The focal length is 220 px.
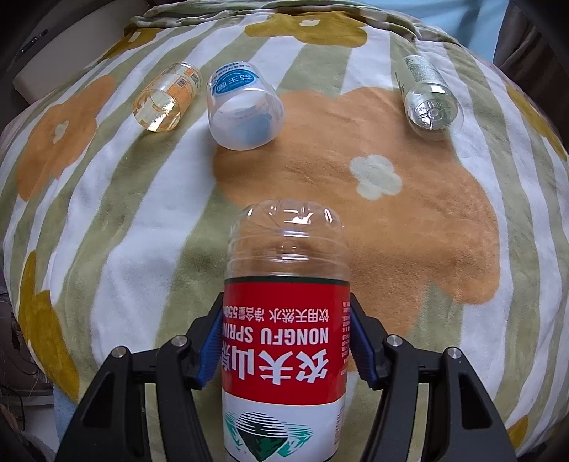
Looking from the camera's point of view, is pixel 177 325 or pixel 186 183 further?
pixel 186 183

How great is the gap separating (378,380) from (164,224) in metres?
0.163

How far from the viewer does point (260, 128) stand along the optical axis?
0.489 ft

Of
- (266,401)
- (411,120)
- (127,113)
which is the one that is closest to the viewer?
(266,401)

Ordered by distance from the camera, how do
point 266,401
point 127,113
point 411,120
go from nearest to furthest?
point 266,401
point 411,120
point 127,113

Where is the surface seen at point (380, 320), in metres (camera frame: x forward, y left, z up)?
(0.119, -0.060, -0.048)

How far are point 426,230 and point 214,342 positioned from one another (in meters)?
0.151

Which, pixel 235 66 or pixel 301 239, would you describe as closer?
pixel 301 239

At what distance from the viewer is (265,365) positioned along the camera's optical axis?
2.75 inches

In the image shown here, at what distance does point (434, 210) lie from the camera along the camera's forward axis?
13.8 centimetres

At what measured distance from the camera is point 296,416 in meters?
0.062

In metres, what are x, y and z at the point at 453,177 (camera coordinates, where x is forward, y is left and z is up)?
(0.147, -0.154, 0.058)

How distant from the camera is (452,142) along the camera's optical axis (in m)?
0.161

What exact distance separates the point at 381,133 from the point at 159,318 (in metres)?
0.235

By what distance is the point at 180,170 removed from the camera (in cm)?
16.4

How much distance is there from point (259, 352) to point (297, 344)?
0.014m

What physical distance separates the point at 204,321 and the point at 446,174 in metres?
0.214

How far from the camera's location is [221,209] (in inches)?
5.86

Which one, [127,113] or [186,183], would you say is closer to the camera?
[186,183]

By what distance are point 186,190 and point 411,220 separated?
0.563 ft

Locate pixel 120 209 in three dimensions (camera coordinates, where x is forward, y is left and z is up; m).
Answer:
(0.156, 0.149, 0.030)

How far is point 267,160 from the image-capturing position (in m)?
0.162

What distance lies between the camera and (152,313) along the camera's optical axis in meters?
0.125
